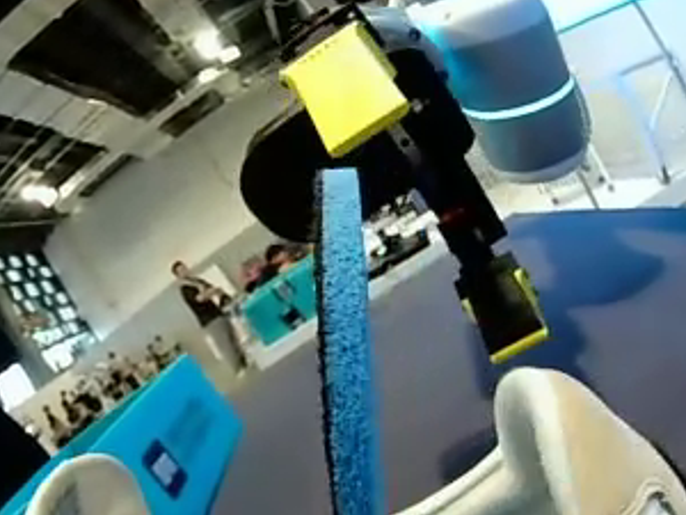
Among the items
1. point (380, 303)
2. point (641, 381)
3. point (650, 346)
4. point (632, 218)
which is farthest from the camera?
point (380, 303)

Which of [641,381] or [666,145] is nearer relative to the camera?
[641,381]

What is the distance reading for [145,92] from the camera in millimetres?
7489

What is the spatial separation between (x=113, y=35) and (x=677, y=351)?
7.64 metres

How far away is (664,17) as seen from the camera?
2.40 meters

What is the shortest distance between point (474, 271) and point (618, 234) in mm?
423

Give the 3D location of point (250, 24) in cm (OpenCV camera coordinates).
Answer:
(-161.0, -411.5, 762.3)

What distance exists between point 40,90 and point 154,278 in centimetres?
370.1

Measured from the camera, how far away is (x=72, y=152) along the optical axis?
7.53 m

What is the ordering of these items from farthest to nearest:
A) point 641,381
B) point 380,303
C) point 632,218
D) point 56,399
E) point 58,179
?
point 58,179, point 56,399, point 380,303, point 632,218, point 641,381

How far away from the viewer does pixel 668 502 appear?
0.267 ft

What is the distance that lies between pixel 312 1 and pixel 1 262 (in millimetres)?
6849

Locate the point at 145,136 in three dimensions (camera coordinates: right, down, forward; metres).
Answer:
(-3.298, -2.172, 7.557)

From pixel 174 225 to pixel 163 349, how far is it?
6.671ft

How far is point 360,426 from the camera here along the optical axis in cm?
8.0

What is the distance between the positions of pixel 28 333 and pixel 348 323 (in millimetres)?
9013

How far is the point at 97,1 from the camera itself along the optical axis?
525.1 cm

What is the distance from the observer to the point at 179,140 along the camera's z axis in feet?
25.34

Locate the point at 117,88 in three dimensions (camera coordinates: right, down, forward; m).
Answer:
(-3.663, -2.959, 7.067)

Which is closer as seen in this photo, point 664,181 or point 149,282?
point 664,181

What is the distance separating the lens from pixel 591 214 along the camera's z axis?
661 millimetres

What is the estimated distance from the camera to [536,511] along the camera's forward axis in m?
0.12

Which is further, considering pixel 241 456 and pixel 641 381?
pixel 241 456
